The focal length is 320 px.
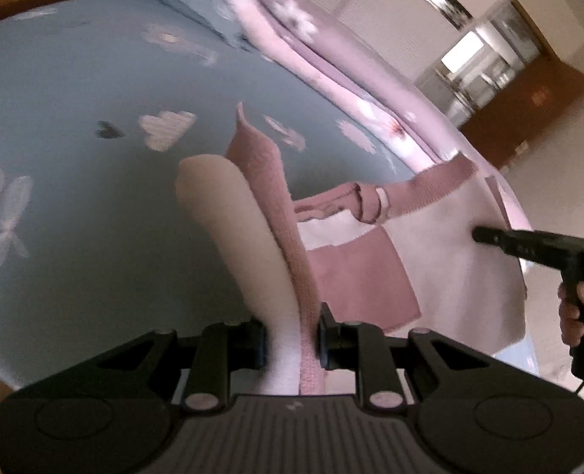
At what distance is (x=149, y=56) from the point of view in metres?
0.517

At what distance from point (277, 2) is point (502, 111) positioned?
274.3 cm

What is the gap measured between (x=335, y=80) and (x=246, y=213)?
0.892 metres

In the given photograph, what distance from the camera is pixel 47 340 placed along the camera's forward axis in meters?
0.203

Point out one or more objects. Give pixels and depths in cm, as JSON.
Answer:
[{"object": "blue bedsheet", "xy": [86, 186], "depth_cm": 31.0}]

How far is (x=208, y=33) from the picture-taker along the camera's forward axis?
731 millimetres

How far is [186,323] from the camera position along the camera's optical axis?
0.300m

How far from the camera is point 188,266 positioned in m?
0.339

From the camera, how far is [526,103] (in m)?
2.118

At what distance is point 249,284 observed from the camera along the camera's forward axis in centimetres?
11.8

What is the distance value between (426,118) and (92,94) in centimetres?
91.1

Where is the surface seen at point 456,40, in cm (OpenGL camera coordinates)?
(122.0, 147.4, -178.4)

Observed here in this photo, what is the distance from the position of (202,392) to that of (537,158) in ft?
9.238

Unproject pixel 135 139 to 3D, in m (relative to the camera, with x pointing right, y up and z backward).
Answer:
(-0.220, 0.137, -0.390)

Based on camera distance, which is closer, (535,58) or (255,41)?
(255,41)

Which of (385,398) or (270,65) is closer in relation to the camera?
(385,398)

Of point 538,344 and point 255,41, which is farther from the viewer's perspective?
point 538,344

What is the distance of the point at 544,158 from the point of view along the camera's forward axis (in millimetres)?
1845
